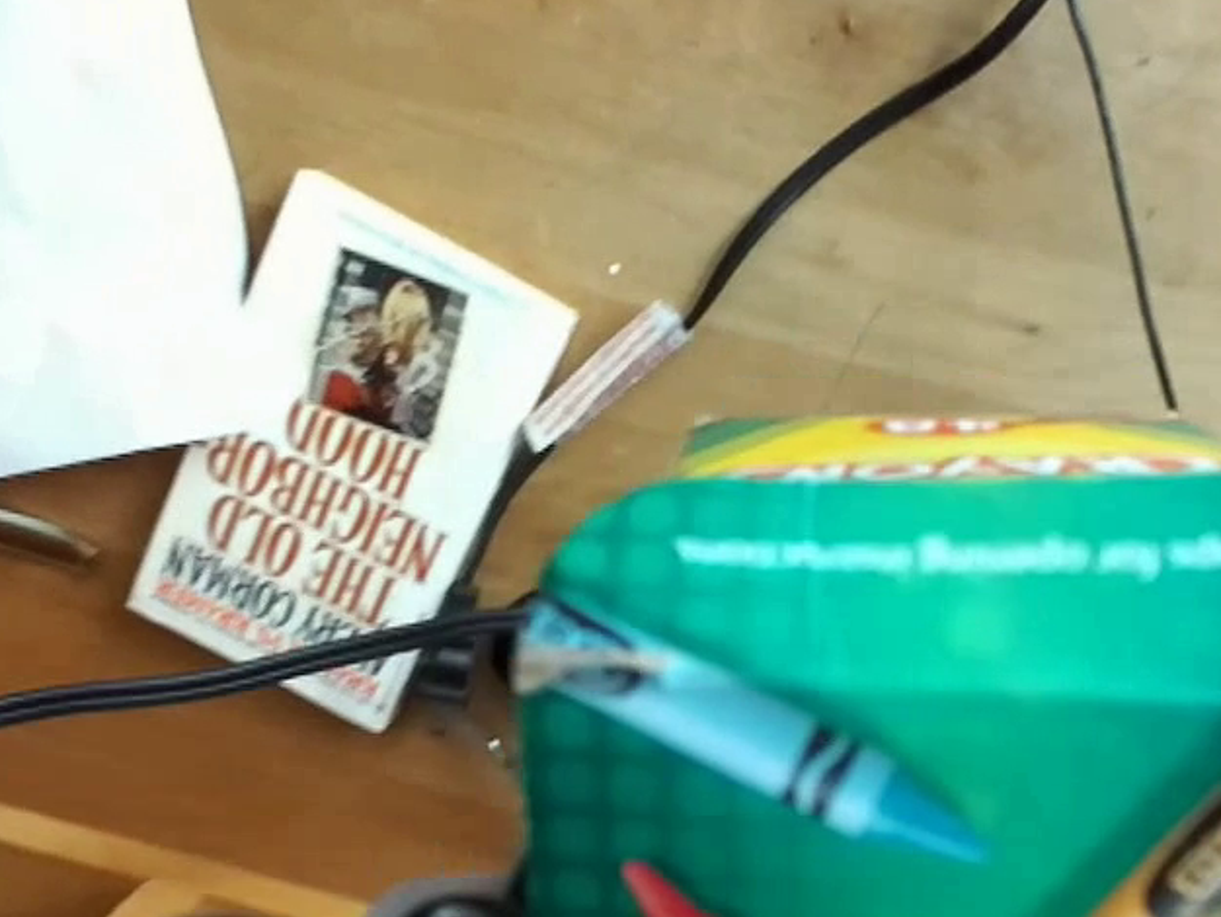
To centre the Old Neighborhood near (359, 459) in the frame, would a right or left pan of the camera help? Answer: left
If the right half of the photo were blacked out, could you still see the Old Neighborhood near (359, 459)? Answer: yes
